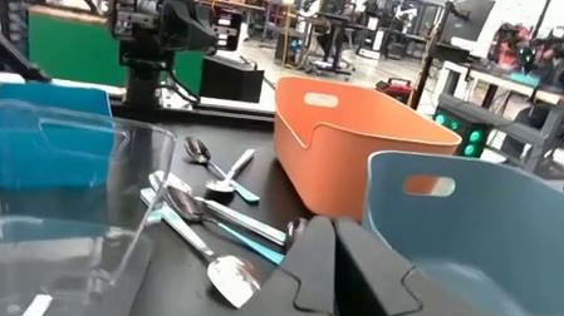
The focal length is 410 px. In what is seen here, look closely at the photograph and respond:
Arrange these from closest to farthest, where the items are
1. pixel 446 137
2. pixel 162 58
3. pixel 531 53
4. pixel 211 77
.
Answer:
pixel 446 137
pixel 162 58
pixel 211 77
pixel 531 53

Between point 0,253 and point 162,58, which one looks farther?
point 162,58

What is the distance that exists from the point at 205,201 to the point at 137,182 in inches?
3.42

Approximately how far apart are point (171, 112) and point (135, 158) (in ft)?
0.684

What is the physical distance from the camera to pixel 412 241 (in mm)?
419

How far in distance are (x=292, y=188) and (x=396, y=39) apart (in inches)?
185.52

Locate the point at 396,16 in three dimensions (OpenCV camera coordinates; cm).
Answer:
(131.4, -161.5, 472.5)

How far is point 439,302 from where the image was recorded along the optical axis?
0.062m

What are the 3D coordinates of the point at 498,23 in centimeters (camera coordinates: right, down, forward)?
(161.2, -100.5, 304.1)

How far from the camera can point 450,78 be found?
11.159 feet

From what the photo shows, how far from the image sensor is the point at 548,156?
3.318 m

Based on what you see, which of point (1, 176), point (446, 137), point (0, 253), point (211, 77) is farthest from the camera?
point (211, 77)

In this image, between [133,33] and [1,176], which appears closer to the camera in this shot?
[1,176]

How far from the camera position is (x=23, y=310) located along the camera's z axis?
27.2 centimetres

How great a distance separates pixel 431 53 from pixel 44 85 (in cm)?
326.5

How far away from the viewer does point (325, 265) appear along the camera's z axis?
0.077 meters

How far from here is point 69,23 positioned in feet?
4.344

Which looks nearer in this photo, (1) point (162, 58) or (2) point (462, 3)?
(1) point (162, 58)

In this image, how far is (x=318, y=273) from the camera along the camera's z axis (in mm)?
73

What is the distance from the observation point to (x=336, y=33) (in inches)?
188.33

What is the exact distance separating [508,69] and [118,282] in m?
3.387

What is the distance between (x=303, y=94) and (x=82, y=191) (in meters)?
0.358

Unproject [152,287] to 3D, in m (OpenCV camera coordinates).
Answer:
(-0.101, 0.102, 0.318)
